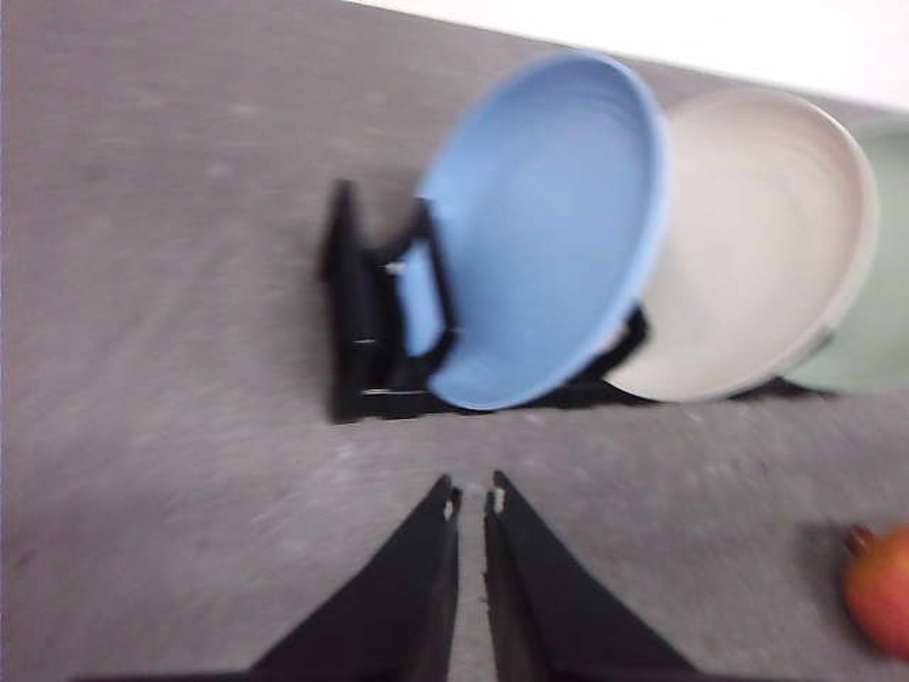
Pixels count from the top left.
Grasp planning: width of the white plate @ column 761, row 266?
About 12.8 centimeters

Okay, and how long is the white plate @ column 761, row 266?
About 18.6 centimeters

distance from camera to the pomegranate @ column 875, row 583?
About 37.4 centimeters

